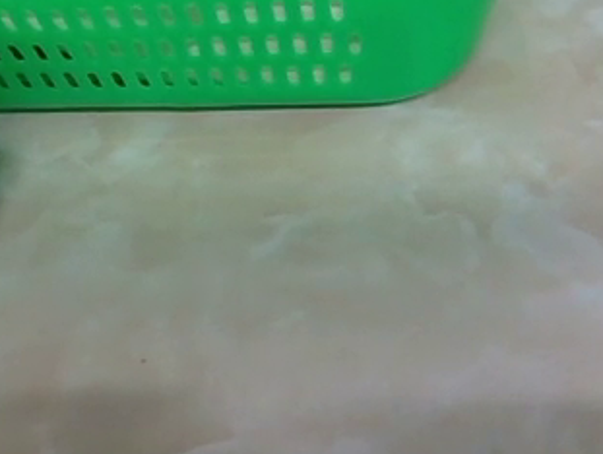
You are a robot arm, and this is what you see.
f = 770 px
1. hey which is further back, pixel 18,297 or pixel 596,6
pixel 596,6
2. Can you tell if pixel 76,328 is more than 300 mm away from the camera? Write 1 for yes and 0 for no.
0
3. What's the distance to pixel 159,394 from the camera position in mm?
175
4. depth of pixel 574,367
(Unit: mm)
165
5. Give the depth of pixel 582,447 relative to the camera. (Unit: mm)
153
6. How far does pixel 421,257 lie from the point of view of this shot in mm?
192
